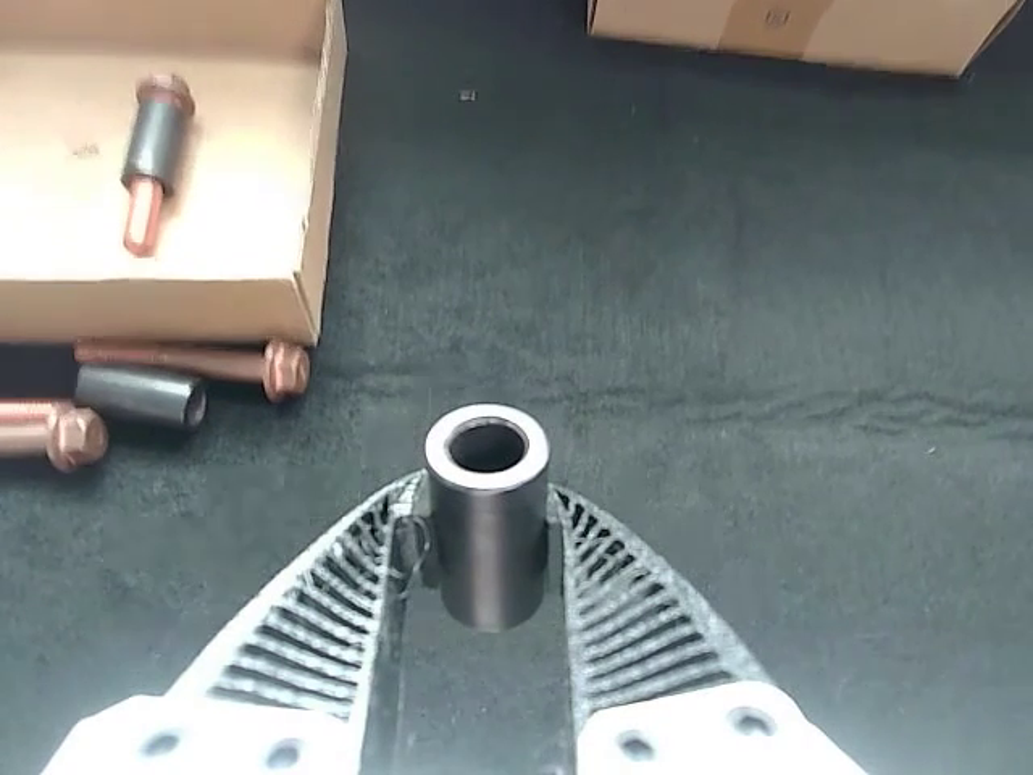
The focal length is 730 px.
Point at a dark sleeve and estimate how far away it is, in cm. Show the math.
Location: (488, 517)
Edge pixels: (429, 515), (546, 518)
Apparent size = sqrt((546 - 429)^2 + (518 - 515)^2) = 117 px
True size ≈ 1.8 cm
Depth = focal length * true size / apparent size = 730 * 1.8 / 117 = 11.2 cm
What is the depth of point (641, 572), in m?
0.102
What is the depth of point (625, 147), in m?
0.322
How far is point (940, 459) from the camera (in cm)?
26.4
